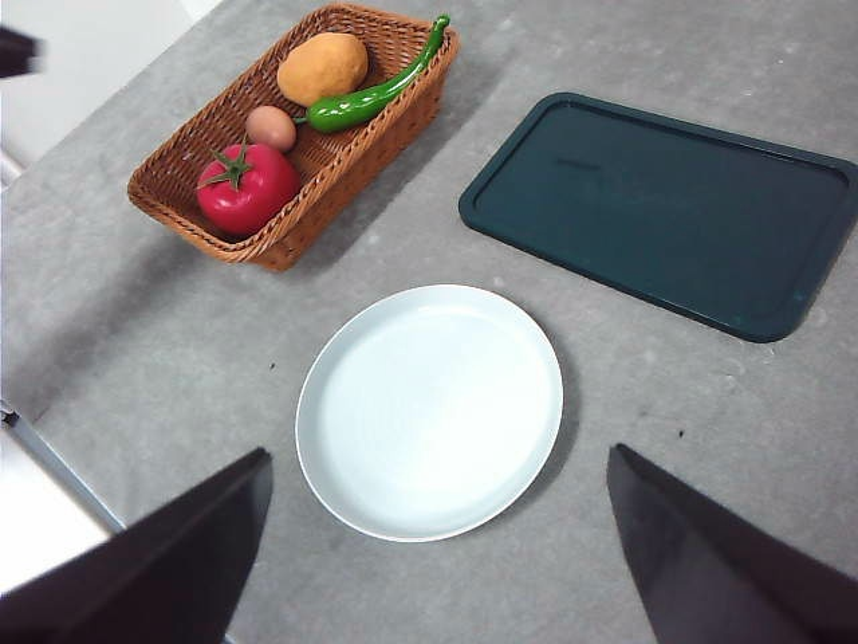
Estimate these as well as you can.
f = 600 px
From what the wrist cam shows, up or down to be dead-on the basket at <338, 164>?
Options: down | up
up

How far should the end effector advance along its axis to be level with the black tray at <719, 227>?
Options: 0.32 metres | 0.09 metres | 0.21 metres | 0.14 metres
0.32 metres

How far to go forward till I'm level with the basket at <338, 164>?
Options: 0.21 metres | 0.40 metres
0.40 metres

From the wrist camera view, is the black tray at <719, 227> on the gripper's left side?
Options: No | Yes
No

